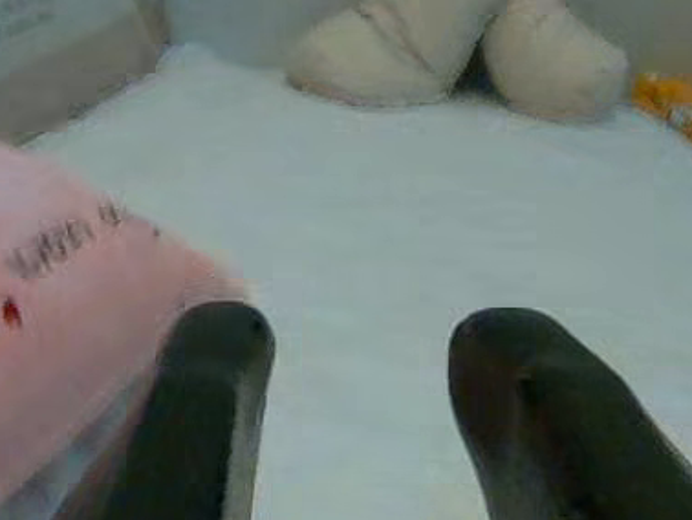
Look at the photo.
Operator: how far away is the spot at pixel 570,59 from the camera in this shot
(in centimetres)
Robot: 99.4 centimetres.
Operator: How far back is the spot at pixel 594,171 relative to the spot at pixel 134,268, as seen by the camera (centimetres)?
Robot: 52.8 centimetres.
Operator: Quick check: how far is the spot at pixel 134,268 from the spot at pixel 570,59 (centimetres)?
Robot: 80.4 centimetres.
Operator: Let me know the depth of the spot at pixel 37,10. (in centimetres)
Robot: 73.7 centimetres.
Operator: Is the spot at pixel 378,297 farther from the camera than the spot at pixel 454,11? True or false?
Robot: False.
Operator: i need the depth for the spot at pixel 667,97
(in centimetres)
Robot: 113.7 centimetres.
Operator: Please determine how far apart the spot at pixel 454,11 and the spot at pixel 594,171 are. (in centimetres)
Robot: 29.1 centimetres.
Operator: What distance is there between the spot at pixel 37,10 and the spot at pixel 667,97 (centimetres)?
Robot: 88.0 centimetres.
